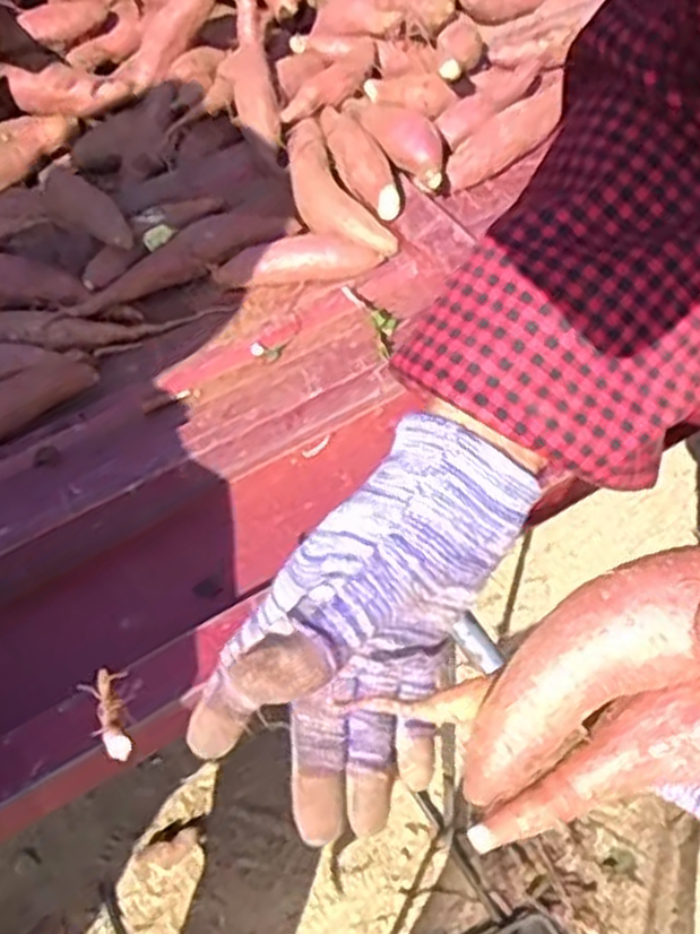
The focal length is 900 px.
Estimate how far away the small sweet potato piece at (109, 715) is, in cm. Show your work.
Edges: (99, 668), (117, 762)
Actual size ≈ 3.9 cm
Apparent size = √((117 − 99)² + (762 − 668)²) = 96 px
Distance from the camera = focal length × actual size ÷ apparent size = 900 × 3.9 ÷ 96 = 36.6 cm
